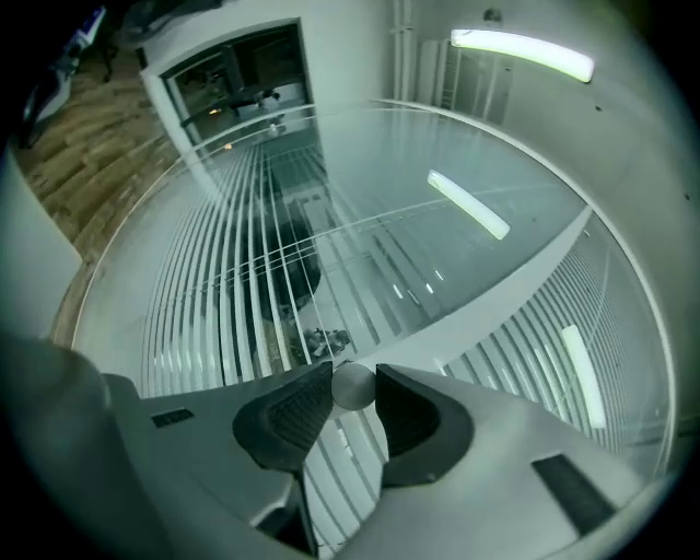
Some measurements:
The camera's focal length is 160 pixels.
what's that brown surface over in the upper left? that's a wood-look floor with visible planks.
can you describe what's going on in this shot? a gripper is holding a small round grey knob over what looks like a clear glass surface with white slats or stripes showing in it. behind it there's a pale wall, a dark-paned door or window and some wood-look flooring. a bright light is on and reflects in the glass.
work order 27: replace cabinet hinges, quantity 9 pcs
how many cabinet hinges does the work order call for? 9 pcs
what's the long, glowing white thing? it's a tube-style light, and its reflection shows up in the glass too.
Distance, the small round silver knob at (x=352, y=386) to the spot at pixel (x=430, y=201) in millimetres? Leave out the unit. 284
Length of the straight line joining the spot at pixel (x=219, y=354) and the spot at pixel (x=235, y=279) in millimetres? Leave out the unit. 98
